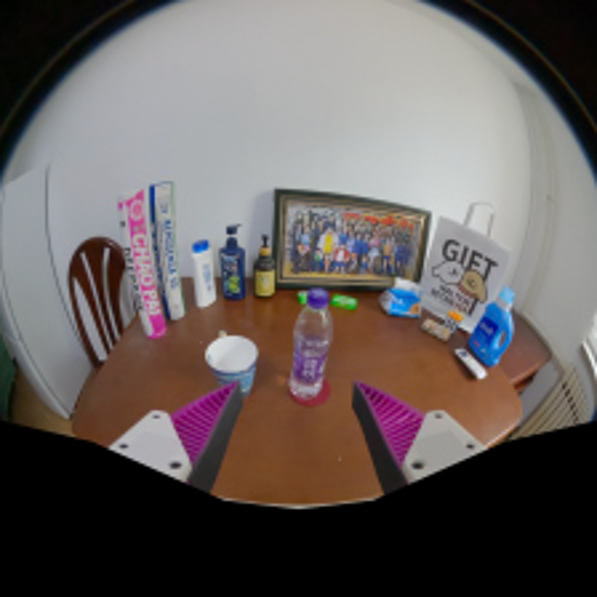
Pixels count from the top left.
the bottle at (313, 331), width
Report lengths in mm. A rough figure will do. Answer: Roughly 56 mm.
